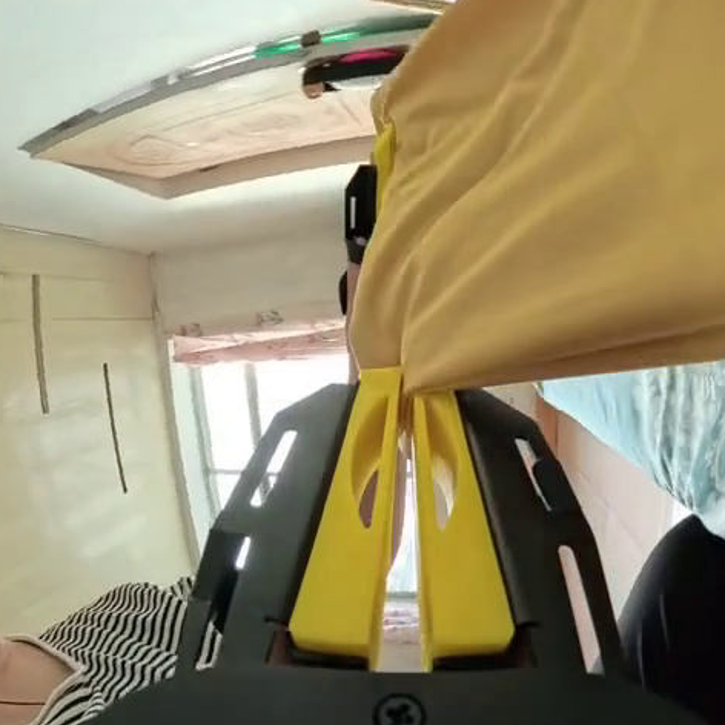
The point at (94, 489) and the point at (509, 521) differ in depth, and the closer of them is the point at (509, 521).
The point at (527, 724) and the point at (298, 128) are 1.83 m apart.
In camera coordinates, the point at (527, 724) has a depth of 0.04 m.
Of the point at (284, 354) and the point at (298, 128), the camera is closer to the point at (298, 128).
